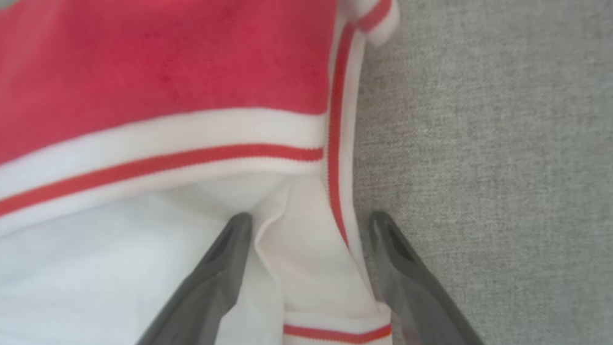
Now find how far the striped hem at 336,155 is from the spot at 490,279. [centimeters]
About 6.3 cm, straight-line.
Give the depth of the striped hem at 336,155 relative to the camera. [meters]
That's 0.090 m.
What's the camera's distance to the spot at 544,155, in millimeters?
85 mm.
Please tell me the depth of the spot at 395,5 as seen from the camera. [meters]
Somewhere near 0.087 m.
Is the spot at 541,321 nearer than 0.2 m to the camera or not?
yes
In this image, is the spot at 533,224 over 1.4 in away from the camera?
yes
